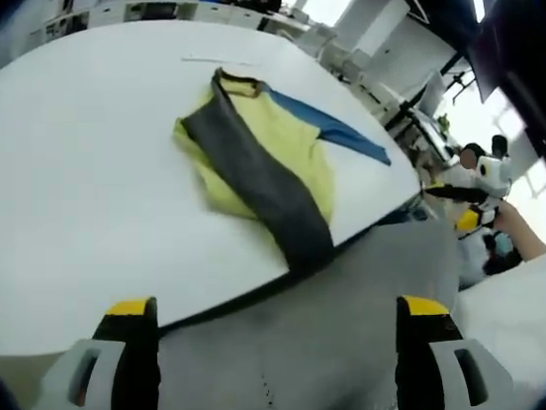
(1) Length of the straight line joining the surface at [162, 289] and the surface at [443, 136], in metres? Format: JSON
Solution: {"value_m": 1.821}
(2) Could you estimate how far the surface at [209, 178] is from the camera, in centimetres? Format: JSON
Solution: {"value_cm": 25.0}
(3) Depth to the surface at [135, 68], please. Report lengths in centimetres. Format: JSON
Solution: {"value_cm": 34.4}
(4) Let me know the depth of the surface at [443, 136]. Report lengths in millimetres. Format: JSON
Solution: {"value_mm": 1146}
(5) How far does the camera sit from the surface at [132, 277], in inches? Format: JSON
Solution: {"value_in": 6.8}
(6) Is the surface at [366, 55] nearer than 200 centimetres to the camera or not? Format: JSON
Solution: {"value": false}
